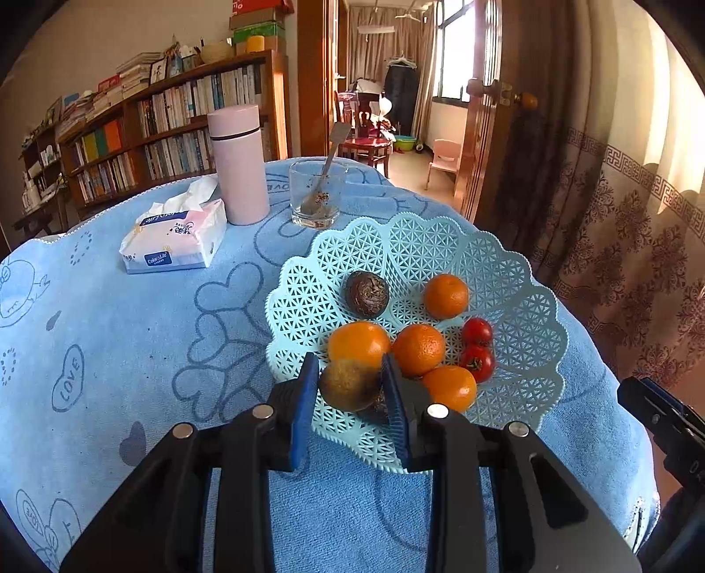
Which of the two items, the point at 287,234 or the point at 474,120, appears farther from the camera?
the point at 474,120

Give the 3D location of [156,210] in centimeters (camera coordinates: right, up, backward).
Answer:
(-24.1, 9.9, -26.5)

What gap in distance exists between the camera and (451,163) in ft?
8.20

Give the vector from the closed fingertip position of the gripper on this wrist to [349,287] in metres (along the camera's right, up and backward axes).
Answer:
(0.000, 0.038, -0.092)

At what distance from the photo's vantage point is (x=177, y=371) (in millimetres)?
185

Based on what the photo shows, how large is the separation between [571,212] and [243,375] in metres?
0.88

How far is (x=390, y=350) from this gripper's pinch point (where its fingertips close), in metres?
0.06

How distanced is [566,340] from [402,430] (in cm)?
15.0

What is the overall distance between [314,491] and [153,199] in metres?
0.48

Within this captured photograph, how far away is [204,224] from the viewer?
26.2 cm

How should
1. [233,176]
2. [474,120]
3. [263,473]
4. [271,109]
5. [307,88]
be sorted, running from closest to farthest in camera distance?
1. [263,473]
2. [233,176]
3. [271,109]
4. [307,88]
5. [474,120]

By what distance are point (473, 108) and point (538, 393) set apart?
4.907 feet

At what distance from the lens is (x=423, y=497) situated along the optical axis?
0.13 m

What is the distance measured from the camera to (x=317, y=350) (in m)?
0.19

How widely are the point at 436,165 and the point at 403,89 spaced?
7.178 ft

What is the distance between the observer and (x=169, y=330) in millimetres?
211

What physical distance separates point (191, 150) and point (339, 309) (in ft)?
4.27

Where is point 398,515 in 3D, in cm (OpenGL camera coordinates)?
(3.0, -13.7, -12.1)

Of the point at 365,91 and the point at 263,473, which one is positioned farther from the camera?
the point at 365,91

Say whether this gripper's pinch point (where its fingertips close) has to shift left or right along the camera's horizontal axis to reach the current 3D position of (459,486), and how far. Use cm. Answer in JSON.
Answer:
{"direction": "right", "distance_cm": 2.6}

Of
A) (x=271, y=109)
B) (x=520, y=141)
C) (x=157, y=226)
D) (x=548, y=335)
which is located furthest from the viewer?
(x=271, y=109)

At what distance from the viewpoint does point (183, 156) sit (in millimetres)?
1039

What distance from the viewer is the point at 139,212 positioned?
34.3 centimetres

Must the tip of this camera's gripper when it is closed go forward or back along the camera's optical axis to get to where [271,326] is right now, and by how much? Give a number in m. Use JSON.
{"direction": "forward", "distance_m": 0.037}

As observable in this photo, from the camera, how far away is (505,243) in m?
0.93

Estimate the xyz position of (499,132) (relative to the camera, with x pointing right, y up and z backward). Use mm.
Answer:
(344, 365, -479)

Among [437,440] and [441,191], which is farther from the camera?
[441,191]
